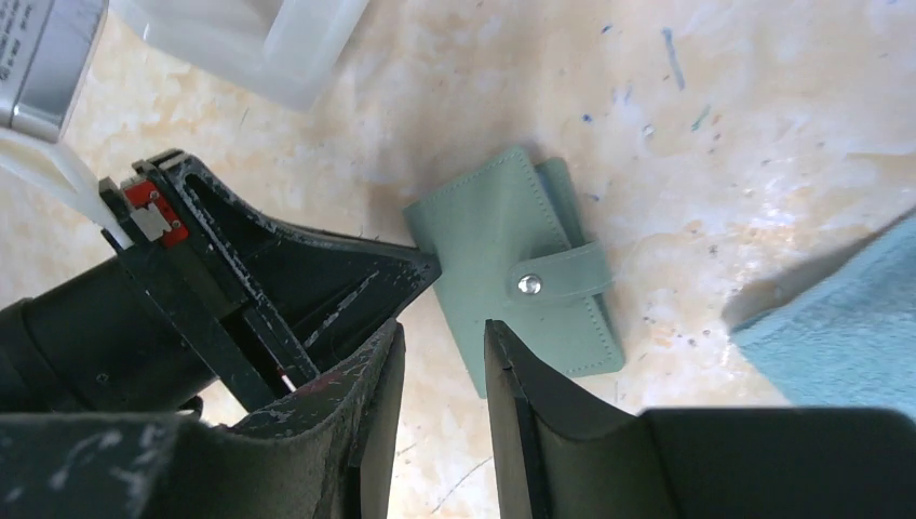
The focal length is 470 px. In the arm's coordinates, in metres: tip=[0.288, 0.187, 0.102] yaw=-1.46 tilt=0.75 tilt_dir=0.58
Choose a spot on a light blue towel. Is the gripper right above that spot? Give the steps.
Light blue towel: at (831, 345)
Spot straight below the gripper: (505, 280)
Gap right in the picture ≈ 0.122 m
Gap up in the picture ≈ -0.011 m
Picture right, in the arm's axes = (cos(yaw), sin(yaw)) = (cos(-1.46), sin(-1.46)) = (0.111, -0.994)
Picture up, in the arm's axes = (-sin(yaw), cos(yaw)) = (0.994, 0.111)
Move = gap right × picture right + gap up × picture up = 0.122 × (0.111, -0.994) + (-0.011) × (0.994, 0.111) = (0.003, -0.122) m
Goal = tip + move = (0.288, 0.187) + (0.003, -0.122) = (0.291, 0.065) m
Length of the move = √(0.003² + (-0.122)²) = 0.122 m
Lined up (within 0.02 m)? 0.122 ≥ 0.02, so no
